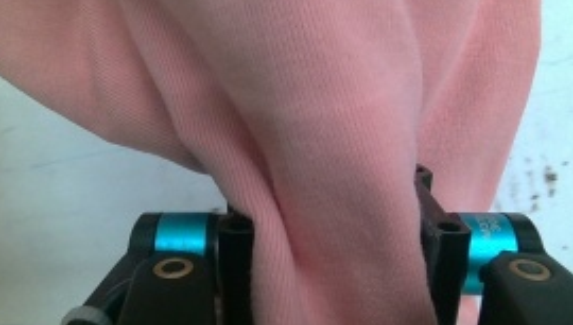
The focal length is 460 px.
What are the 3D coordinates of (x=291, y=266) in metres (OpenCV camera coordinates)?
(0.001, 0.020, 0.088)

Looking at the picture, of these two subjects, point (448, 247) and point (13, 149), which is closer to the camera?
point (448, 247)

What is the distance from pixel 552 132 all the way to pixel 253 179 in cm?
22.1

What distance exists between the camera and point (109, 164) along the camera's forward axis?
0.220 metres

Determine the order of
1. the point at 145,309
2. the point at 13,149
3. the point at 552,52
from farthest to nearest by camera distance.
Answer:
the point at 552,52, the point at 13,149, the point at 145,309

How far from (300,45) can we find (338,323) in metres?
0.053

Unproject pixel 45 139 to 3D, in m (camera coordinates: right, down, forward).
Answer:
(-0.114, -0.011, 0.216)

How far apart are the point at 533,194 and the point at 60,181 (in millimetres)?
246

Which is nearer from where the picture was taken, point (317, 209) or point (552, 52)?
point (317, 209)

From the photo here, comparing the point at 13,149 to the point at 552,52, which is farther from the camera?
the point at 552,52

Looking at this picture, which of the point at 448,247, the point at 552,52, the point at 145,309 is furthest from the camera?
the point at 552,52

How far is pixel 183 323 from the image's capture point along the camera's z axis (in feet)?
0.204

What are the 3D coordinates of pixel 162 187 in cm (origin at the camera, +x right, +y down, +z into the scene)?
(-6.1, 1.3, 22.4)

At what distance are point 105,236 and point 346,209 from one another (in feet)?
0.566

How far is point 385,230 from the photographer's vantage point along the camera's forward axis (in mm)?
84

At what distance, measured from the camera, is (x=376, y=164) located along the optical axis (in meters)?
0.083

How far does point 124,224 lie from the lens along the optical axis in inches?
8.78

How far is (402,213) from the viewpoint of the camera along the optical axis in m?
0.084

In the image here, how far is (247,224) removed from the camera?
88 millimetres

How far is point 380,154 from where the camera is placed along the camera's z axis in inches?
3.28

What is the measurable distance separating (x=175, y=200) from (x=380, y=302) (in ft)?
0.517

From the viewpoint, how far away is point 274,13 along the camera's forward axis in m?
0.079

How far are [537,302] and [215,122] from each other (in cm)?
6.3
